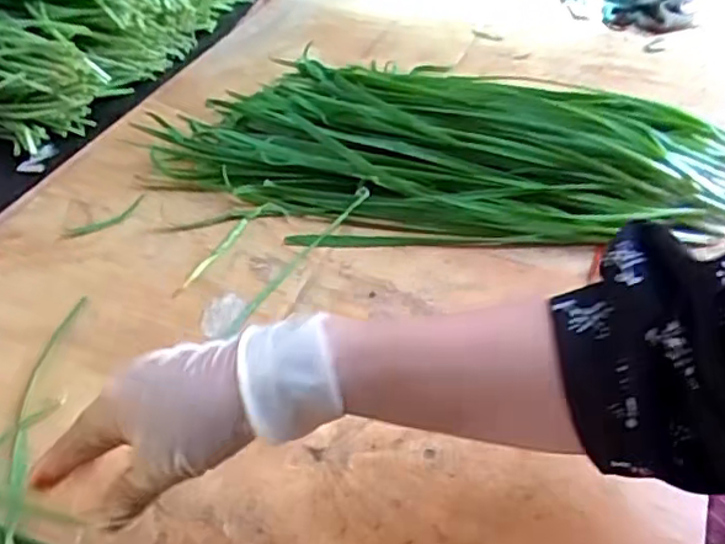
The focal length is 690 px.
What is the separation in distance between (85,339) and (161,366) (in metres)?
0.226

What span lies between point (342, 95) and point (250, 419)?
456 millimetres

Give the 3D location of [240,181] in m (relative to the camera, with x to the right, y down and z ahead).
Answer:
(-0.109, -0.082, 0.633)

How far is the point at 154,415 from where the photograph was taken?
0.314 meters

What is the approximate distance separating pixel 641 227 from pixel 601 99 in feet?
1.121

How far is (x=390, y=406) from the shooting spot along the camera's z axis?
32.8 centimetres

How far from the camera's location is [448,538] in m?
0.394

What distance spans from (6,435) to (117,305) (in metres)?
0.122

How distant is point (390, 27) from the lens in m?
0.926

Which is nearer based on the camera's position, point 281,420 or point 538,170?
point 281,420

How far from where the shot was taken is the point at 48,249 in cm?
61.2

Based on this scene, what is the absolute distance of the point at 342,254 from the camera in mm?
575

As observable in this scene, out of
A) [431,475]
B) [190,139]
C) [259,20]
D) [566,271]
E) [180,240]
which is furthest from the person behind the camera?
[259,20]

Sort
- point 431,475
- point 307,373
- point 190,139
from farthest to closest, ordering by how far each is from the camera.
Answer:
1. point 190,139
2. point 431,475
3. point 307,373

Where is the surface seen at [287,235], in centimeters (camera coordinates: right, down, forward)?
(-6.3, -3.1, 59.3)

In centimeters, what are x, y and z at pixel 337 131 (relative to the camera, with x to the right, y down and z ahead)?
(-2.2, -13.1, 64.4)

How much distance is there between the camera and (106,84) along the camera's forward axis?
0.796m

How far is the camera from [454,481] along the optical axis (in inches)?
16.53

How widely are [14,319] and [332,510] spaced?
11.84 inches

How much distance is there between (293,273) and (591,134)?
27.6 cm

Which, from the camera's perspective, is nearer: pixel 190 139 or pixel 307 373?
pixel 307 373

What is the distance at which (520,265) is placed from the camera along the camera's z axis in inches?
21.88

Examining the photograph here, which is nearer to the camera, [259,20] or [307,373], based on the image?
[307,373]
